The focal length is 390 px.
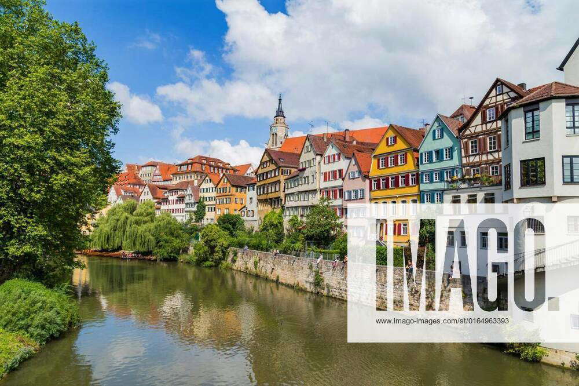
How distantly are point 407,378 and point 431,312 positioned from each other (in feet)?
21.7

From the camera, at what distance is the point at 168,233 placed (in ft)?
174

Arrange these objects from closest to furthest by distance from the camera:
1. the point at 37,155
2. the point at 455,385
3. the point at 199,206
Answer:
1. the point at 455,385
2. the point at 37,155
3. the point at 199,206

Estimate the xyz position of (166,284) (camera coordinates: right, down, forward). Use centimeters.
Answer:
(-1110, 828, 3528)

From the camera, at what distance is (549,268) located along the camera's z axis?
15914mm

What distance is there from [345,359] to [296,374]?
2.61 m

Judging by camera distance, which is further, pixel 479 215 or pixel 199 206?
pixel 199 206

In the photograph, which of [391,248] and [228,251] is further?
[228,251]

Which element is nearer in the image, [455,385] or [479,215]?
[455,385]

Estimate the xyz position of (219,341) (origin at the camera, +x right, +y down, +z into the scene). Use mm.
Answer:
(-3547, 7459, 19719)

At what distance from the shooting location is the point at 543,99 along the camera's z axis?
18062 mm

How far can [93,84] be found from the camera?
20469 mm

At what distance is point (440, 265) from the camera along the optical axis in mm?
25438

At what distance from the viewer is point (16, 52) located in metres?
17.6

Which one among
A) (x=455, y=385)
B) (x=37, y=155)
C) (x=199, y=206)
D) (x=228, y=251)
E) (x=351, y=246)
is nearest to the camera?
(x=455, y=385)

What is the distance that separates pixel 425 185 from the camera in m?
30.4

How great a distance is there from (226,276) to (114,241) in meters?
23.1

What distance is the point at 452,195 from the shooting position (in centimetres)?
2595

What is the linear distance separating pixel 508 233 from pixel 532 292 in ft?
19.0

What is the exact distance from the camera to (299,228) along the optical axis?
130ft

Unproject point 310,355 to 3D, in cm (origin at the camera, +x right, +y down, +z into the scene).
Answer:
(93, 738, 1778)

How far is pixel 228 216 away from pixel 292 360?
37.3 m

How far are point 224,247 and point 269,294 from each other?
16056 millimetres
